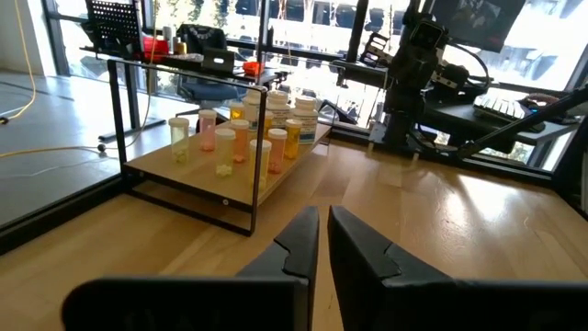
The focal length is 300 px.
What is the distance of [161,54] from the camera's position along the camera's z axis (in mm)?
2257

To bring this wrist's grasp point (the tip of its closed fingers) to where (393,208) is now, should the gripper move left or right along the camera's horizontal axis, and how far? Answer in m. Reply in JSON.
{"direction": "right", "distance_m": 0.147}

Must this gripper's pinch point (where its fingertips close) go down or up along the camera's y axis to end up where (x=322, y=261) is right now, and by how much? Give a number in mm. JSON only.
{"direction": "down", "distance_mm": 89}

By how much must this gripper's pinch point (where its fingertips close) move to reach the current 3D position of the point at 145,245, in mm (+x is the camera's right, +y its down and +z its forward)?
(-178, 68, 220)

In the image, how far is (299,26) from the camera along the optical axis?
3142mm

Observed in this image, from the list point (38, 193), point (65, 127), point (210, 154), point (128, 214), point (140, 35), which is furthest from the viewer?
point (65, 127)

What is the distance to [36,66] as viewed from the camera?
12.635 ft

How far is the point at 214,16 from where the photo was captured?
3.166 m

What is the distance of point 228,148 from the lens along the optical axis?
1.311 feet

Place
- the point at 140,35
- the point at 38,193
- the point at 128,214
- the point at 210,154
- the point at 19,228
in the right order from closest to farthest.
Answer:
the point at 19,228 < the point at 128,214 < the point at 210,154 < the point at 38,193 < the point at 140,35

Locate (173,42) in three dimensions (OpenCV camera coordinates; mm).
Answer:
(-1023, -1042, 2456)

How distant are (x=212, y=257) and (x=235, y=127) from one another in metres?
0.189

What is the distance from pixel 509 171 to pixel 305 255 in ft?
2.616

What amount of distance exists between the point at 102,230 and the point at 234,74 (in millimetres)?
1903

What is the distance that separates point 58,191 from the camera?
1642 mm

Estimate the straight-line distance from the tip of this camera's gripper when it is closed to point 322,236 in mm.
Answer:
285

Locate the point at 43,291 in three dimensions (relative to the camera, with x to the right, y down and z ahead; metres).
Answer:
(-0.223, 0.109, 0.260)

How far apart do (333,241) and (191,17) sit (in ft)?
11.953

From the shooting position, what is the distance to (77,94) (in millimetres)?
3689

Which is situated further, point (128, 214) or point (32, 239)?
point (128, 214)

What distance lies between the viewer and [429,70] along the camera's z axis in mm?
513

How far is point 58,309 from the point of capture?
0.812 ft

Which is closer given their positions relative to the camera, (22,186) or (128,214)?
(128,214)

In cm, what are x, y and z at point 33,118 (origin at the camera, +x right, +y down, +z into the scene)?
(-255.9, -48.7, 286.5)

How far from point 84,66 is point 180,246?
480.2cm

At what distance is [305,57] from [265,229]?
3.104 m

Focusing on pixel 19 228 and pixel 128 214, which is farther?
pixel 128 214
